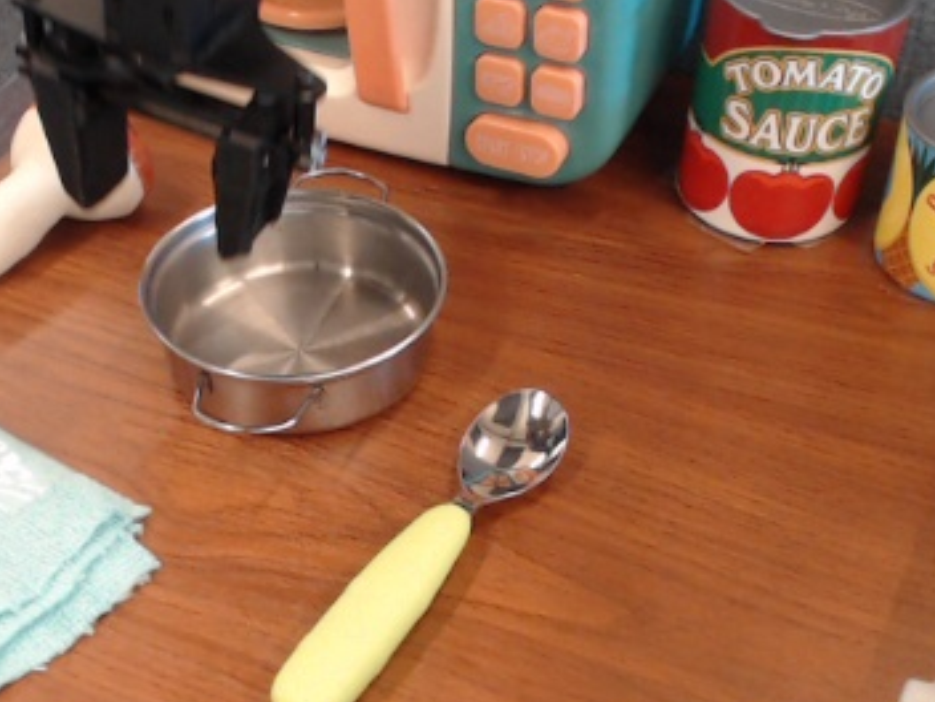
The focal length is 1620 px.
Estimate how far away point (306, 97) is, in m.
0.460
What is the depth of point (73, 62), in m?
0.489
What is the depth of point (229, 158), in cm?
47.5
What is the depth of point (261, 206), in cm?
48.5
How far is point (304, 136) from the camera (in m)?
0.474
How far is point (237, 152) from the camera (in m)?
0.472
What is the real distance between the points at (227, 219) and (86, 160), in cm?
5.3
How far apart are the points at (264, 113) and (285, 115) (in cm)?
0.7
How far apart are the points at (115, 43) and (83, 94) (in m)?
0.026
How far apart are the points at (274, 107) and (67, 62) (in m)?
0.067
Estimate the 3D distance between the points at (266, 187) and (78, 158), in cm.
6.7
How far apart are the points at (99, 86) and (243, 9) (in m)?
0.050
